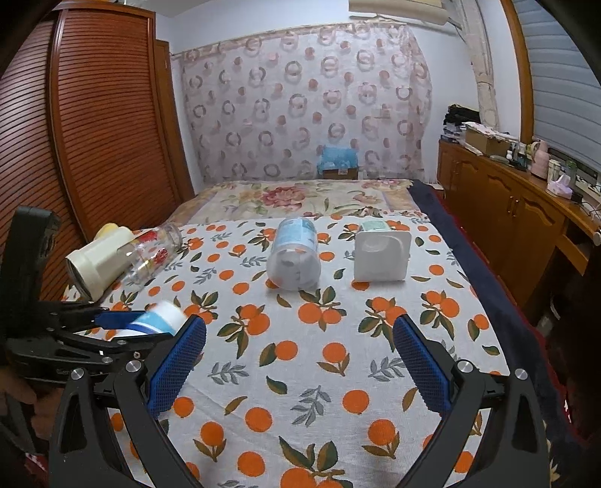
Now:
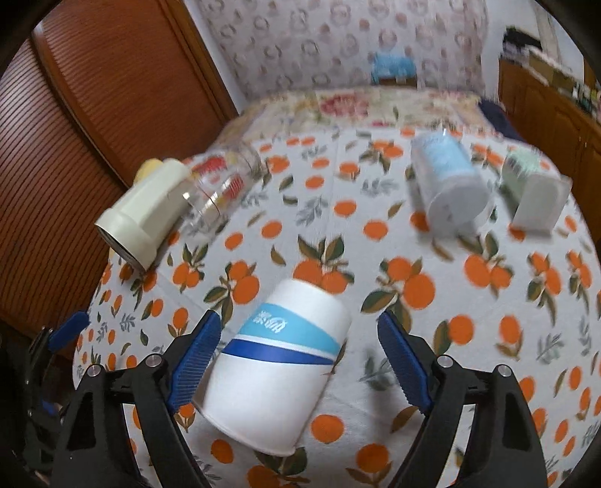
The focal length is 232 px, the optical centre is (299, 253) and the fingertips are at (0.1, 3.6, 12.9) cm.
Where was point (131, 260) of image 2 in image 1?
[84, 294]
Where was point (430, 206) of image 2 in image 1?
[274, 271]
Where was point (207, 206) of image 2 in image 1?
[142, 266]
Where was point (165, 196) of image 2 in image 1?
[115, 252]
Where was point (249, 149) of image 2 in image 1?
[176, 230]
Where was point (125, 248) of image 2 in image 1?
[81, 282]
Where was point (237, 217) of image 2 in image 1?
[160, 276]
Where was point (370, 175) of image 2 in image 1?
[252, 253]
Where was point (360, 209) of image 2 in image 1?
[235, 275]
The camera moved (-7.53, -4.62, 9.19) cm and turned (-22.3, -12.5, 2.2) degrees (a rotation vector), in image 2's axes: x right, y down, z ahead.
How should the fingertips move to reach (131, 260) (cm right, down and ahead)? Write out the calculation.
Match in image 1: (84, 294)
Lens distortion: too large to triangulate
Depth by eye ≈ 25.6 cm
Right of the camera ≈ -22.9 cm
Down from the camera ≈ 1.0 cm
Offset = (right, down, depth) - fingertips = (-22.9, 1.0, 25.6) - (0.1, 3.6, 12.9) = (-23.0, -2.6, 12.7) cm
Would closing now pinch that exact spot? no
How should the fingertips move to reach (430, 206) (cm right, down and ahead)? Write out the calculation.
Match in image 1: (274, 271)
Lens distortion: too large to triangulate
Depth by eye ≈ 14.5 cm
Right of the camera ≈ 9.4 cm
Down from the camera ≈ -3.4 cm
Offset = (right, down, depth) - fingertips = (9.4, -3.4, 14.5) - (0.1, 3.6, 12.9) = (9.3, -7.0, 1.6) cm
Would closing now pinch that exact spot? no
